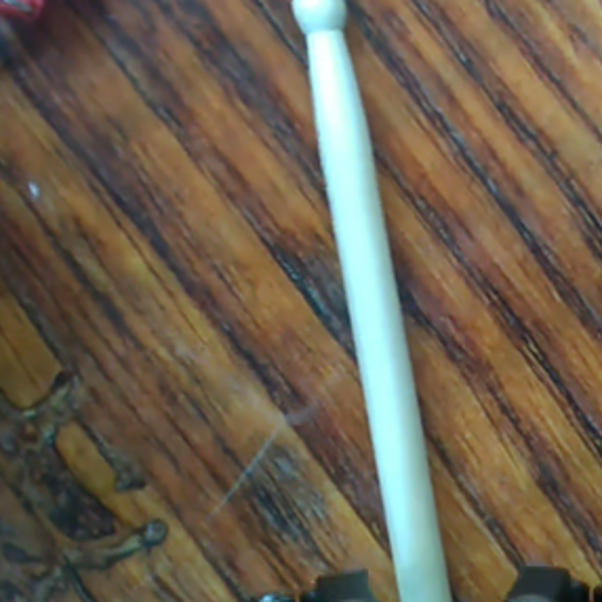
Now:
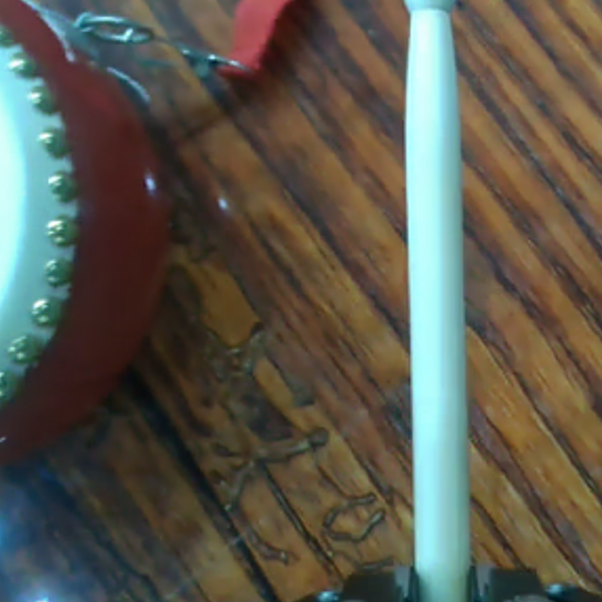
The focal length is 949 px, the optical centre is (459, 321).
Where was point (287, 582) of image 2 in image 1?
out of view
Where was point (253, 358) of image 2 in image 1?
[56, 424]
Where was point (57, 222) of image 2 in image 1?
out of view
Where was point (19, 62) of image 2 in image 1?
out of view
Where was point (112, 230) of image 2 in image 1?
out of view
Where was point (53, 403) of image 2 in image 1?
out of view
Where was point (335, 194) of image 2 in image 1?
[171, 189]
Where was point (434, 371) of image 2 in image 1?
moved
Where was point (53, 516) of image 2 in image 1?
out of view
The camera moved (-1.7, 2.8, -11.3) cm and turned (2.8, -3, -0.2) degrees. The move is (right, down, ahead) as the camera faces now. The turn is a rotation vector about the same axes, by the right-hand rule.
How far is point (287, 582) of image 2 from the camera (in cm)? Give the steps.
In image 1: out of view, so can't triangulate
Depth by eye: about 40.1 cm
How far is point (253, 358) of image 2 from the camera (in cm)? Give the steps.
In image 1: (56, 424)
Lens distortion: small
With the camera's turn undone = (56, 424) rotated by (-2.8, 3, 0.2) degrees = (111, 467)
Disparity in x = 111 - 253 = -142 px
Pixels from centre = 111 - 459 = -348 px
Depth = (focal length * move right - pixels from centre * move ahead) / disparity = (949 * (-1.7) - (-348) * (-11.3)) / (-142) = (-1613.3 - 3932.4) / (-142) = -5545.7 / (-142) = 39.1 cm
